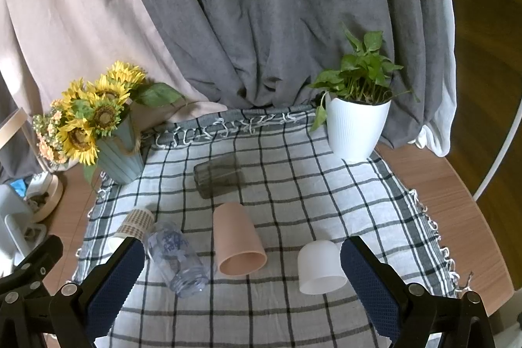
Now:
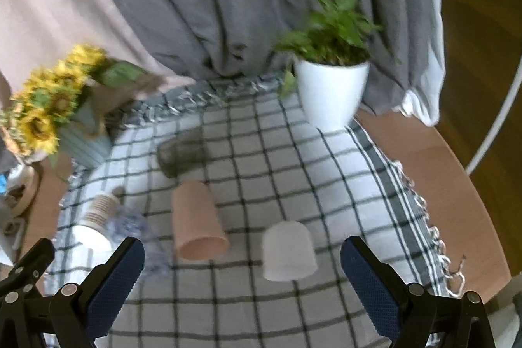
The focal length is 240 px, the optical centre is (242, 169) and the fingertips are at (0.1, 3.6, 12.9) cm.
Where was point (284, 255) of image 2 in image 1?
[316, 271]
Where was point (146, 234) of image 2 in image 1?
[185, 249]
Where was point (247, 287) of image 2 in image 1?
[281, 300]
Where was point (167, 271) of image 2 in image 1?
[205, 285]
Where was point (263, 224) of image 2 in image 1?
[295, 244]
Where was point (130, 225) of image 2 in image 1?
[172, 240]
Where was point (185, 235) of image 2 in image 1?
[227, 251]
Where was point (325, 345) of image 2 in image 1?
out of view
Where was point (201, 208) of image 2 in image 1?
[243, 226]
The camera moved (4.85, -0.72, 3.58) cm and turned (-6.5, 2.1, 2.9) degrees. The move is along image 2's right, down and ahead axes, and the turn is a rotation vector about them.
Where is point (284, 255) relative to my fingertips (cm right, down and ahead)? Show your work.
Match in image 1: (316, 271)
Lens distortion: too large to triangulate
Depth by eye ≈ 28.5 cm
Right of the camera ≈ 5.3 cm
Down from the camera ≈ 10.7 cm
From the fingertips = (right, down, depth) - fingertips = (5.3, 10.7, 28.5) - (0.1, 3.6, 12.9) = (5.2, 7.1, 15.6) cm
If I closed now, would that point be between the fingertips? no
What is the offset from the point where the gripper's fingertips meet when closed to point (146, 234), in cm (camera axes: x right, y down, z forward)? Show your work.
Match in image 1: (185, 249)
Lens distortion: too large to triangulate
Depth by eye ≈ 31.9 cm
Right of the camera ≈ -13.9 cm
Down from the camera ≈ 9.4 cm
From the fingertips = (right, down, depth) - fingertips = (-13.9, 9.4, 31.9) - (0.1, 3.6, 12.9) = (-14.0, 5.8, 19.0) cm
If I closed now, would that point be between the fingertips? no
